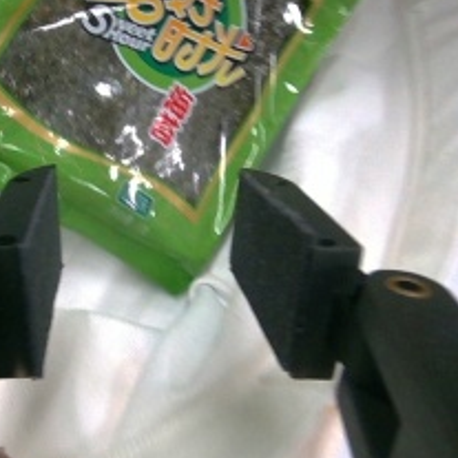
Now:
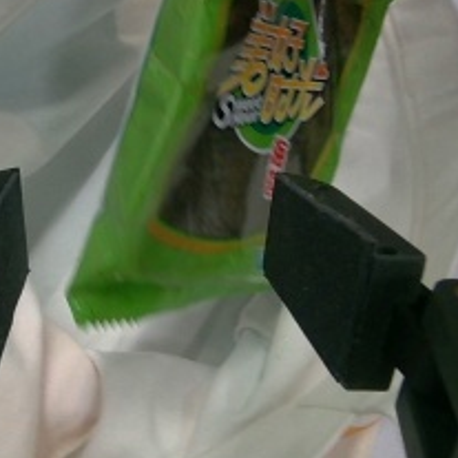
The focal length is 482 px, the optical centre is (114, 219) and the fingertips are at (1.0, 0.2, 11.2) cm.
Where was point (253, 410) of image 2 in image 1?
[202, 385]
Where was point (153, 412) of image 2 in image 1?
[75, 385]
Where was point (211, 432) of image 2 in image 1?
[147, 412]
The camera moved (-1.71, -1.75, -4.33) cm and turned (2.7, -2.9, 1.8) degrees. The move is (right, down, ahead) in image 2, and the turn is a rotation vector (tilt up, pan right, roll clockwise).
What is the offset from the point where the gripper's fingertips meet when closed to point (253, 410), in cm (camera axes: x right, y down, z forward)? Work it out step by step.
Same point in image 1: (202, 385)
Lens distortion: small
Without the rotation = (202, 385) rotated by (-2.7, 2.9, -1.8) degrees = (235, 410)
Disparity in x = 235 - 253 = -18 px
Pixels from centre = 235 - 114 = 121 px
Depth = (focal length * move right - pixels from centre * move ahead) / disparity = (482 * (-1.71) - 121 * (-4.33)) / (-18) = (-824.22 - (-523.93)) / (-18) = -300.29 / (-18) = 16.7 cm
Right of the camera = (x - centre x) * depth / focal length = (253 - 114) * 16.7 / 482 = 4.8 cm
Down from the camera = (y - centre y) * depth / focal length = (410 - 219) * 16.7 / 482 = 6.6 cm
Offset = (right, down, depth) - fingertips = (4.8, 6.6, 16.7) - (1.0, 0.2, 11.2) = (3.8, 6.4, 5.5) cm
Is that point where the fingertips would close? no
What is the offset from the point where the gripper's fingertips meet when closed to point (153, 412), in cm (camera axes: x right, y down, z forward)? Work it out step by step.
Same point in image 1: (75, 385)
Lens distortion: small
Without the rotation = (75, 385) rotated by (-2.7, 2.9, -1.8) degrees = (105, 411)
Disparity in x = 105 - 153 = -48 px
Pixels from centre = 105 - 114 = -9 px
Depth = (focal length * move right - pixels from centre * move ahead) / disparity = (482 * (-1.71) - (-9) * (-4.33)) / (-48) = (-824.22 - 38.97) / (-48) = -863.19 / (-48) = 18.0 cm
Right of the camera = (x - centre x) * depth / focal length = (153 - 114) * 18.0 / 482 = 1.5 cm
Down from the camera = (y - centre y) * depth / focal length = (412 - 219) * 18.0 / 482 = 7.2 cm
Offset = (right, down, depth) - fingertips = (1.5, 7.2, 18.0) - (1.0, 0.2, 11.2) = (0.5, 7.0, 6.8) cm
Is that point where the fingertips would close? no
